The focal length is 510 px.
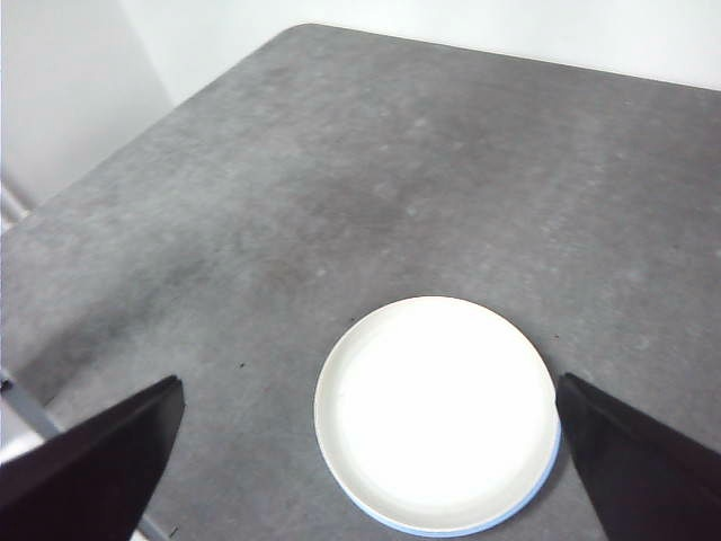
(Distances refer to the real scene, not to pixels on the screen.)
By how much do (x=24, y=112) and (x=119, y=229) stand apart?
809 millimetres

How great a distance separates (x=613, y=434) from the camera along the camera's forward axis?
97mm

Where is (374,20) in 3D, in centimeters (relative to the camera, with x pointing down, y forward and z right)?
(-43.8, 90.0, 0.9)

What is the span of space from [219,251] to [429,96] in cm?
38.5

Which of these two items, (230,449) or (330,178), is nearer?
(230,449)

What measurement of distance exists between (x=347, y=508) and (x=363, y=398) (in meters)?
0.09

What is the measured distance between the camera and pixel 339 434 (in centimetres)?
44.5

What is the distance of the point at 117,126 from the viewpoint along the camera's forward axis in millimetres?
1439

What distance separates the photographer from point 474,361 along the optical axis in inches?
18.56

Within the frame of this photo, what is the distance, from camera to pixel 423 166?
662 mm

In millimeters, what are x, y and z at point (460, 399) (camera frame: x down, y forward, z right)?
(116, 452, 81)

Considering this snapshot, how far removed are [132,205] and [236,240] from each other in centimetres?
19.4

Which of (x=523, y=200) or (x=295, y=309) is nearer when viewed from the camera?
(x=295, y=309)

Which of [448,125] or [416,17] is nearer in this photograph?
[448,125]

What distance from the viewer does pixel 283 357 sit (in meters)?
0.51

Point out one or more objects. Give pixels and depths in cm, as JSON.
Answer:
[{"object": "blue plate", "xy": [528, 496], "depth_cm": 38.2}, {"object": "white plate", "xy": [436, 410], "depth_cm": 44.9}]

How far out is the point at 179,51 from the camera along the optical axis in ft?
4.34

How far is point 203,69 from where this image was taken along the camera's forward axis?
1.31 m
